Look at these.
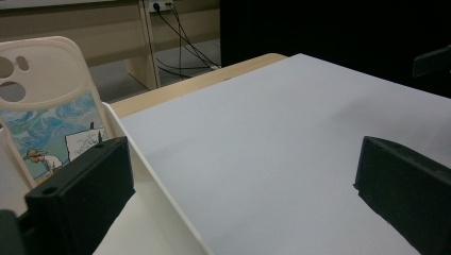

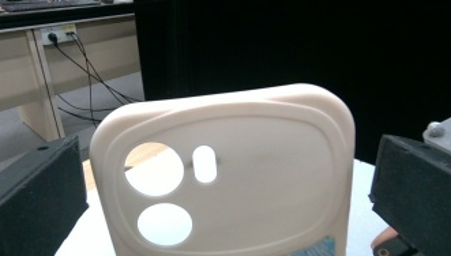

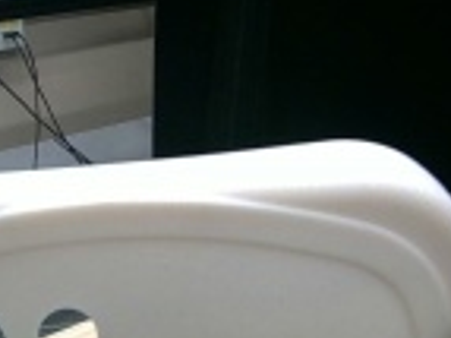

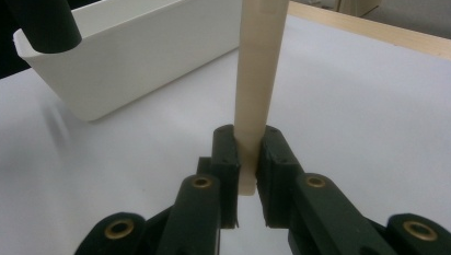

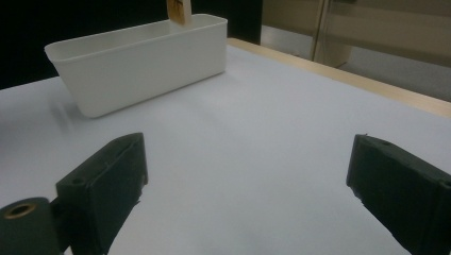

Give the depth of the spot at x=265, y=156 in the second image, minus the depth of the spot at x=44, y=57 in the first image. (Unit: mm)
-125 mm.

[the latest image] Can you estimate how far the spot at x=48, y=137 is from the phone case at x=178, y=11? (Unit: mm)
Approximately 264 mm.

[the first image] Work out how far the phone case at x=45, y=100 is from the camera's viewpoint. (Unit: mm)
Approximately 211 mm.

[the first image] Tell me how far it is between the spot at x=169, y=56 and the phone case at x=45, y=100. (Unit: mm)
Approximately 2182 mm.

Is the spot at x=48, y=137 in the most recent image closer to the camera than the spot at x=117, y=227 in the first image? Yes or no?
No.

